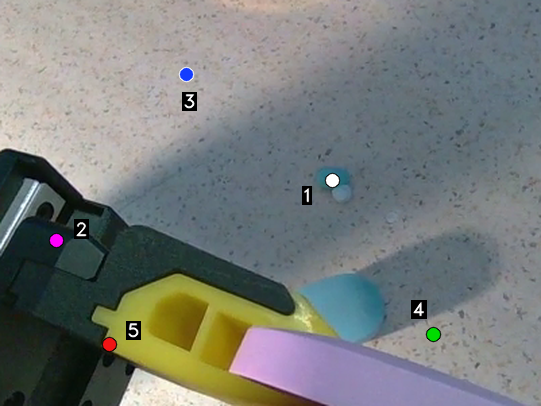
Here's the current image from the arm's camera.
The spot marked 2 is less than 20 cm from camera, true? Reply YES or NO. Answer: YES
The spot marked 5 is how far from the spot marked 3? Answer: Roughly 34.7 cm in a straight line.
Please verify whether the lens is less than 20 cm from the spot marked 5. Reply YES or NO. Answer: YES
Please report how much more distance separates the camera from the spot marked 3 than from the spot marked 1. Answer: 8.4 cm, approximately.
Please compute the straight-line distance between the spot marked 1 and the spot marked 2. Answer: Roughly 24.6 cm.
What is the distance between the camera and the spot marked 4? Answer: Somewhere near 29.5 cm.
